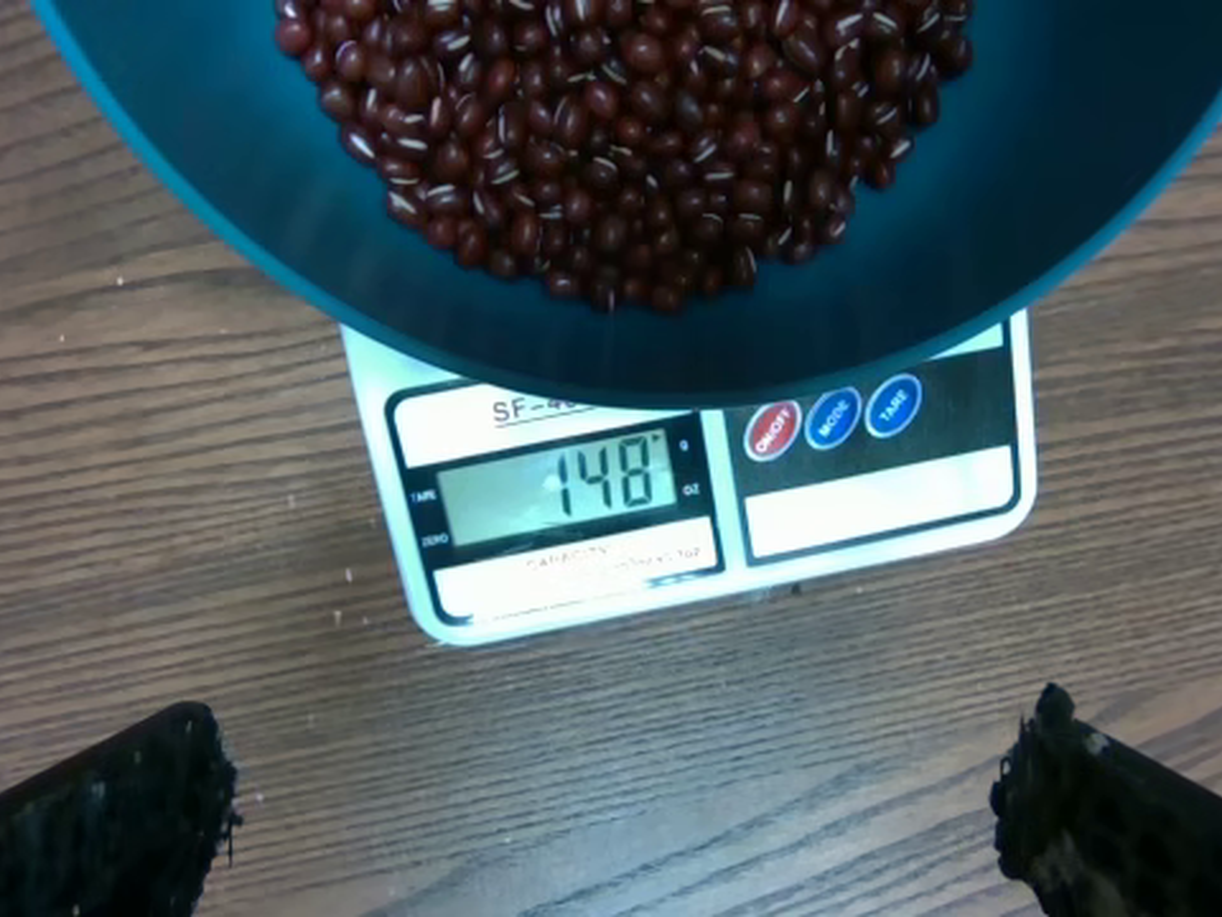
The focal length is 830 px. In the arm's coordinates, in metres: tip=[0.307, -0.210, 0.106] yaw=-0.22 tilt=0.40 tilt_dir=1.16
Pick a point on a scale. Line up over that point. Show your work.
Scale: at (584, 513)
Spot straight below the gripper: (597, 576)
Offset right in the image ≈ -0.003 m
Offset up in the image ≈ 0.016 m
Image right, in the arm's axes = (cos(yaw), sin(yaw)) = (cos(-0.22), sin(-0.22)) = (0.976, -0.218)
Image up, in the arm's axes = (-sin(yaw), cos(yaw)) = (0.218, 0.976)
Move = offset right · image right + offset up · image up = -0.003 · (0.976, -0.218) + 0.016 · (0.218, 0.976) = (0.001, 0.016) m
Goal = tip + move = (0.307, -0.210) + (0.001, 0.016) = (0.308, -0.194) m
Distance to move = √(0.001² + 0.016²) = 0.016 m
Lined up to begin with (within 0.02 m)? 0.016 < 0.02, so yes
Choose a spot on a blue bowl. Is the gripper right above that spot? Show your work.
Blue bowl: at (1085, 103)
Spot straight below the gripper: (597, 576)
Offset right in the image ≈ 0.072 m
Offset up in the image ≈ 0.087 m
Image right, in the arm's axes = (cos(yaw), sin(yaw)) = (cos(-0.22), sin(-0.22)) = (0.976, -0.218)
Image up, in the arm's axes = (-sin(yaw), cos(yaw)) = (0.218, 0.976)
Move = offset right · image right + offset up · image up = 0.072 · (0.976, -0.218) + 0.087 · (0.218, 0.976) = (0.089, 0.069) m
Goal = tip + move = (0.307, -0.210) + (0.089, 0.069) = (0.396, -0.141) m
Distance to move = √(0.089² + 0.069²) = 0.113 m
Lined up (within 0.02 m)? 0.113 ≥ 0.02, so no
